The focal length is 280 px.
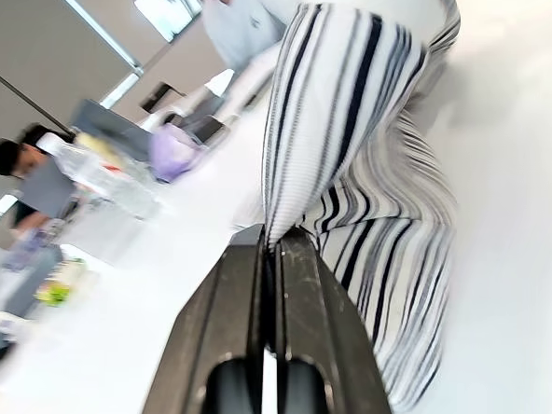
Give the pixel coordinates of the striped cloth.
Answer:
(352, 120)

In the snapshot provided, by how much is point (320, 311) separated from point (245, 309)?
0.02 metres

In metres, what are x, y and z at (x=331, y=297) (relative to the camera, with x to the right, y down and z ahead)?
(0.012, 0.020, 0.061)

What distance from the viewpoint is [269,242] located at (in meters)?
0.08

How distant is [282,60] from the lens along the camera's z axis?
10.8 centimetres

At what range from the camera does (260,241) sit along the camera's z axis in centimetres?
7.6

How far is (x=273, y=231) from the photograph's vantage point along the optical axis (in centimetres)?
7.9

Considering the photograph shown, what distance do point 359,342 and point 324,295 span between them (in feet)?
0.04

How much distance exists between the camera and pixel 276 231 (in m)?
0.08

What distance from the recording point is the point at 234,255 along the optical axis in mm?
71

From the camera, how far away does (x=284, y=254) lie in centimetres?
7.2

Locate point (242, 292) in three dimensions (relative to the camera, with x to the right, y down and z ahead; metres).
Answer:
(-0.007, 0.019, 0.062)

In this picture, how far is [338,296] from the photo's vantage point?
6.1cm
